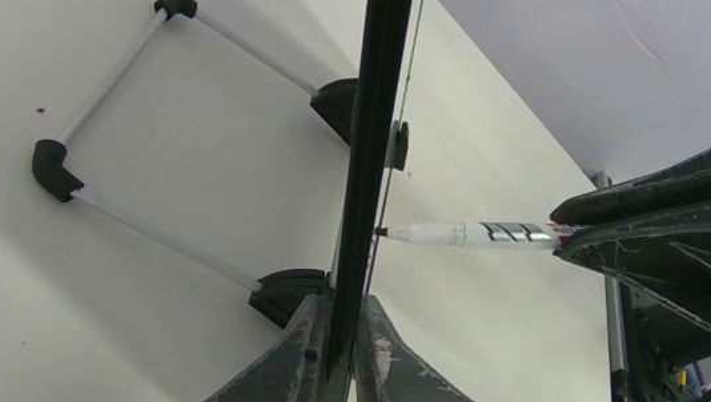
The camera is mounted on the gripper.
the spot at [65, 322] distance to camera = 7.5 in
the spot at [430, 75] distance to camera = 21.3 in
the spot at [262, 77] depth from viewpoint = 13.8 in
the spot at [641, 159] distance to camera = 30.5 in
spatial distance the spot at [65, 322] to the spot at [262, 77] = 7.9 in
depth order the spot at [345, 24] vs the spot at [626, 108] - farther = The spot at [626, 108]
the spot at [553, 270] z distance from camera = 19.8 in
